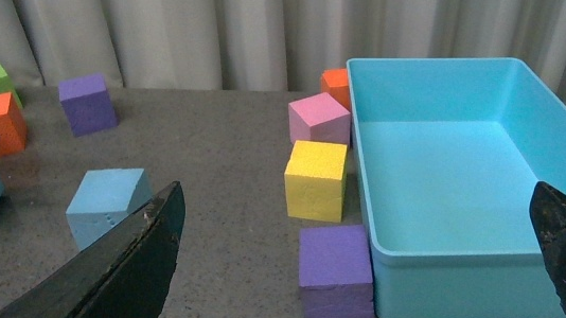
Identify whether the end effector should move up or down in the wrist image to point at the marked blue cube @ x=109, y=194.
down
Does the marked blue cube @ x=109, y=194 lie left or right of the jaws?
left
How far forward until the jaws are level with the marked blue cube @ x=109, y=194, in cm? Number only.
23.4
